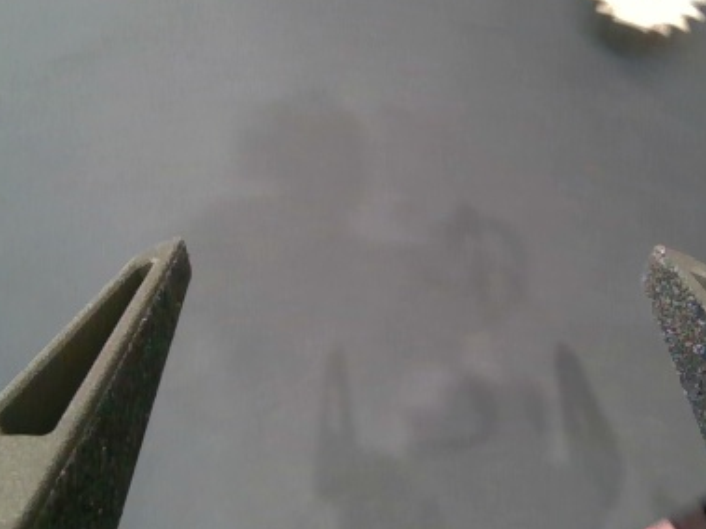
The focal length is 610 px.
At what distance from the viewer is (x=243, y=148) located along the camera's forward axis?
299 millimetres

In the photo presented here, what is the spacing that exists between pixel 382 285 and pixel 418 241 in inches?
1.04

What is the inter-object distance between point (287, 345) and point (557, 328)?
12.2 cm

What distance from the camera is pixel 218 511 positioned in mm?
275

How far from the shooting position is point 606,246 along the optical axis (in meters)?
0.266

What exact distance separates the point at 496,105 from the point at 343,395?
0.152 metres

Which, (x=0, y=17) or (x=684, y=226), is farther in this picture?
(x=0, y=17)

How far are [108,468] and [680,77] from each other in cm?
28.4

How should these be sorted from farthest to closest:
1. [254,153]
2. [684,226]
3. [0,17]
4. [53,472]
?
[0,17]
[254,153]
[684,226]
[53,472]

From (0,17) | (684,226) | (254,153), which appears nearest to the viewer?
(684,226)

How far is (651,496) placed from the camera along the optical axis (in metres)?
0.248

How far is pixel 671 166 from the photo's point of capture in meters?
0.266

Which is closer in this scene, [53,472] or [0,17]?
[53,472]

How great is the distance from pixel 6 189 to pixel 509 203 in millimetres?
254

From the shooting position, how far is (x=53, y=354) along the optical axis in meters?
0.090

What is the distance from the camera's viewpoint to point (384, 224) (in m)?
0.283

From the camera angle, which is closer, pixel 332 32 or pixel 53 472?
pixel 53 472

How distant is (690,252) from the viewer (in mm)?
259

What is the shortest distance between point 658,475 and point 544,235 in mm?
113

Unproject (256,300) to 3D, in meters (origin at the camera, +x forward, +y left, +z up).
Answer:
(0.287, 0.046, -0.017)

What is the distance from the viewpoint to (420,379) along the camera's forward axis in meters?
0.271

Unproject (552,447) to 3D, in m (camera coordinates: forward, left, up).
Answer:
(0.257, -0.086, -0.079)

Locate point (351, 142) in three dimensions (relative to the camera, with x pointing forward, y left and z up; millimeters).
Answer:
(292, 1, 58)
